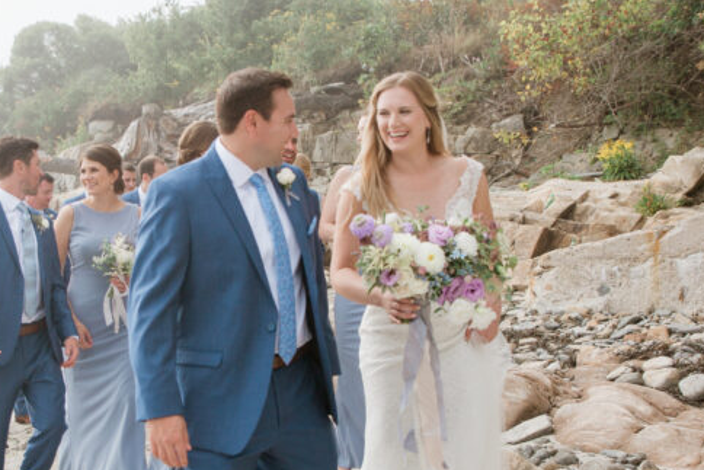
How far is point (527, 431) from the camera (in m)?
6.027
